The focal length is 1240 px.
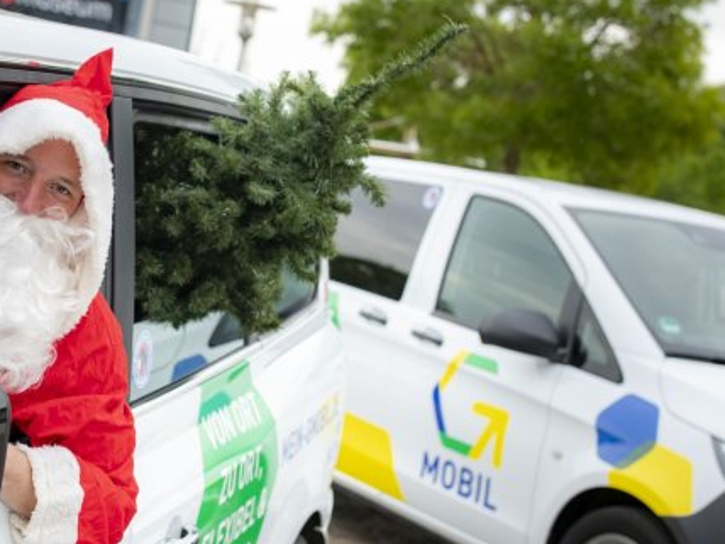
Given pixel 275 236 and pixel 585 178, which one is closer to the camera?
pixel 275 236

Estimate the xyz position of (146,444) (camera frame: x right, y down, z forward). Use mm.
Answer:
(-391, 314, 2219)

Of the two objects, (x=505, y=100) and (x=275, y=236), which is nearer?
(x=275, y=236)

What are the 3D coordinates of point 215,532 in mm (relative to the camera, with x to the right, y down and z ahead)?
(-294, 524, 2470)

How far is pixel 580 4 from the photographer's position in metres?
16.7

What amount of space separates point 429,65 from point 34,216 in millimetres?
1303

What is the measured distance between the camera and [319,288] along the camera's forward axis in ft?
13.1

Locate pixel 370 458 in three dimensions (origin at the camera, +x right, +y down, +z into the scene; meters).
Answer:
(0.03, 0.87, 5.82)

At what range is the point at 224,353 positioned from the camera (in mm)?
2870

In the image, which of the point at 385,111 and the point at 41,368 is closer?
the point at 41,368

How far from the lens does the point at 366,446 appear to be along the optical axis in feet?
19.2

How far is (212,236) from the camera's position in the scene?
272 centimetres

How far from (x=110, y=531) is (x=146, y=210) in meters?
0.91

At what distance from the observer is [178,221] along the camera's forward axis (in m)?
2.65

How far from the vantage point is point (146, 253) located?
8.46ft

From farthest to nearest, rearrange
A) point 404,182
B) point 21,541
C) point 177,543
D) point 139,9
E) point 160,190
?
1. point 139,9
2. point 404,182
3. point 160,190
4. point 177,543
5. point 21,541

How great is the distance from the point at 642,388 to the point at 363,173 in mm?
2228

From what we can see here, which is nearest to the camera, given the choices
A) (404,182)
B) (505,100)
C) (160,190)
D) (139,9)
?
(160,190)

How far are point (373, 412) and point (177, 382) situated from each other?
3.40m

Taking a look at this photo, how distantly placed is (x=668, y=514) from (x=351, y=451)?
5.81 feet

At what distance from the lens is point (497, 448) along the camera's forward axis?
17.2 ft

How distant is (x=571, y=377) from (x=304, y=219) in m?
2.50

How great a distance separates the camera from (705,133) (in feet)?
57.9
